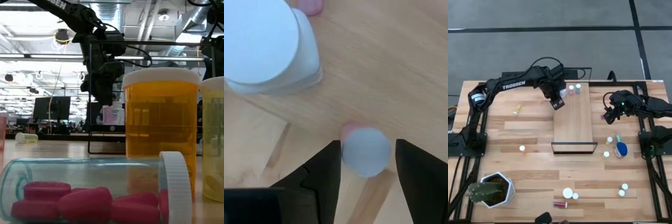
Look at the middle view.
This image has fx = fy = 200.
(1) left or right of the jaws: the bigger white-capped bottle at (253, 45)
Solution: left
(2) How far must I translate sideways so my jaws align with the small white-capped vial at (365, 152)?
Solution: left: 0.002 metres
